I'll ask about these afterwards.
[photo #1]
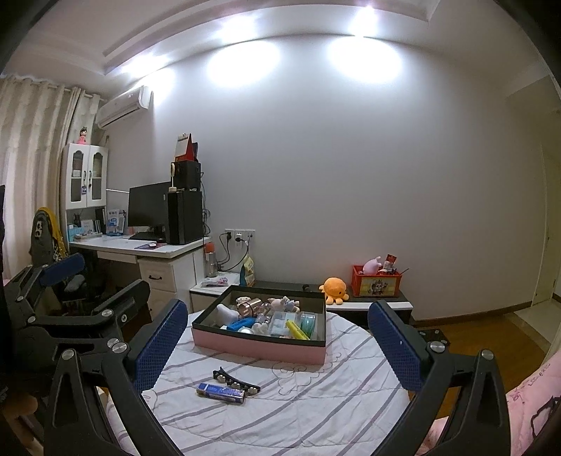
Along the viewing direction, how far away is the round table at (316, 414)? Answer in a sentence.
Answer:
I'd say 24.1 centimeters.
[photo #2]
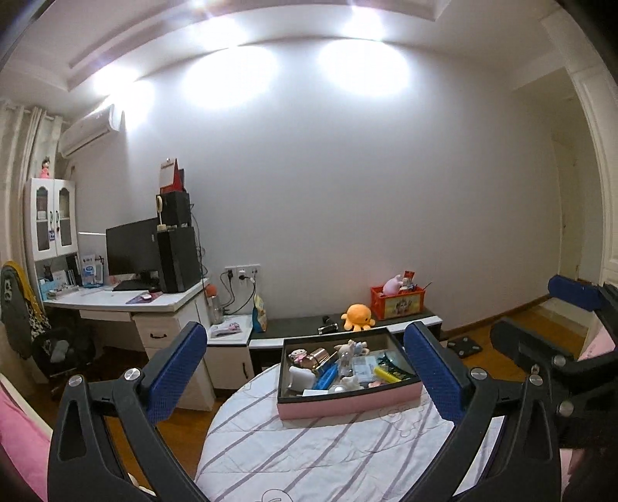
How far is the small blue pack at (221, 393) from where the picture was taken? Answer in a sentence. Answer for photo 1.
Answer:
It's about 27.3 centimeters away.
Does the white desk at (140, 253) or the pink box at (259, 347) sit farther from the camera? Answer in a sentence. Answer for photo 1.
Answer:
I think the white desk.
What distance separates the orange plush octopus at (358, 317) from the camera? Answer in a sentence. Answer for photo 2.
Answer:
Its depth is about 128.9 centimeters.
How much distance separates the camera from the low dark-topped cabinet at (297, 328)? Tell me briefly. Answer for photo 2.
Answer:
140.0 centimeters.
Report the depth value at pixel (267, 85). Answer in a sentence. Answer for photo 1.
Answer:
The depth is 138.2 centimeters.
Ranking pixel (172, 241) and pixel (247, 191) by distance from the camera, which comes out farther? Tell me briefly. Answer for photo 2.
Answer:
pixel (247, 191)
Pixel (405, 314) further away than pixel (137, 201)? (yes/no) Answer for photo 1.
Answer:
no
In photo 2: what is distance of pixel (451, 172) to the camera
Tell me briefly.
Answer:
148.8 centimeters, roughly.
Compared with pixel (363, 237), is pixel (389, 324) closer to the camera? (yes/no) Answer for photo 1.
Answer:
yes
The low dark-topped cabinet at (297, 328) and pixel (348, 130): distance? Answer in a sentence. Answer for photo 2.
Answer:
It's about 133.1 centimeters.
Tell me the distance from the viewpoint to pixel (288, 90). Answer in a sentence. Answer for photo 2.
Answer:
It's about 137.8 centimeters away.
